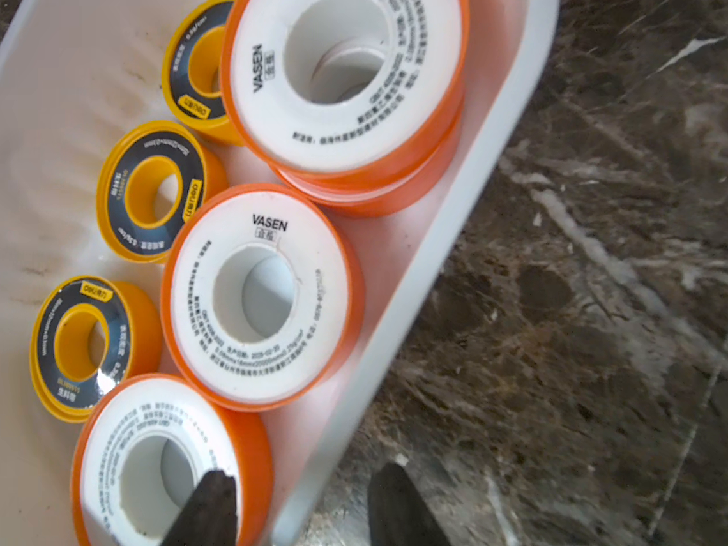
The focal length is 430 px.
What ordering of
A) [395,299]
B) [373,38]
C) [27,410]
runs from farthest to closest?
[27,410] > [373,38] > [395,299]

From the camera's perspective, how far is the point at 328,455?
0.322 ft

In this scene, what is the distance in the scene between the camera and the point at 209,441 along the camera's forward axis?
0.142 m

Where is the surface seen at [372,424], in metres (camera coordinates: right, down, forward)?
(0.002, 0.050, 0.159)

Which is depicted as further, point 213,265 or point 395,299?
point 213,265

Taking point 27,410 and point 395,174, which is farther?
point 27,410

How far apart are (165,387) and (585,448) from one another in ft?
0.453

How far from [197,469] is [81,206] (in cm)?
12.5

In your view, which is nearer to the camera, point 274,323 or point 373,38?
point 373,38

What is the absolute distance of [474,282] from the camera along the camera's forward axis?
15.6 cm

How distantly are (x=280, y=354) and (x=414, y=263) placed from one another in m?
0.064

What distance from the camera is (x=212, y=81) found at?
0.171m

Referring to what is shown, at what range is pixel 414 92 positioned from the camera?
0.369ft

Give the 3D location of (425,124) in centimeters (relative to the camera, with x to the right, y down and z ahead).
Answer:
(1.5, -3.6, 11.2)

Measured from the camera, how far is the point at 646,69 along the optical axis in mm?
151

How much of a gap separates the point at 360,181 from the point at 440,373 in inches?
2.79

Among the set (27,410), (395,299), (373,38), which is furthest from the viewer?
(27,410)

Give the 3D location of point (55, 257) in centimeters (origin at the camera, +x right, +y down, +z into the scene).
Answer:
(-14.4, -0.7, 18.1)

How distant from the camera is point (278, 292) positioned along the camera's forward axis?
0.154 metres

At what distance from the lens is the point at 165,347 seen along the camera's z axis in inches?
6.91

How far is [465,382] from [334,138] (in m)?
0.088

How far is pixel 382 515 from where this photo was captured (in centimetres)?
8.5

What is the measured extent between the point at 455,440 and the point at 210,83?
0.159 m
